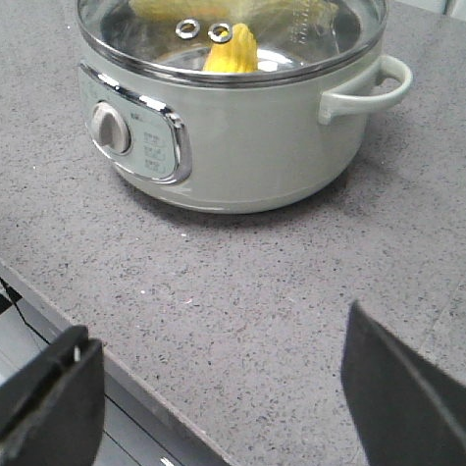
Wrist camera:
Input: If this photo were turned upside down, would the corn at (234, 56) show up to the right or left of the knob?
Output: Left.
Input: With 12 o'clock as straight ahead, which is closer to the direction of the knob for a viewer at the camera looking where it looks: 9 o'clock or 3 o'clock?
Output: 9 o'clock.
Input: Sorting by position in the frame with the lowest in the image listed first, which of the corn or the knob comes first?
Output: The knob.
